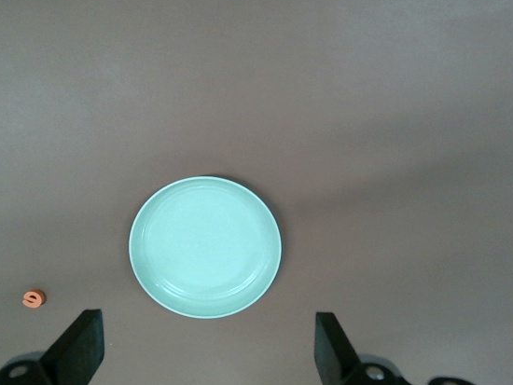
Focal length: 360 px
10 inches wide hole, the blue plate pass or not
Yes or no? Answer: yes
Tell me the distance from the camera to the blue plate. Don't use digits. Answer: nineteen inches
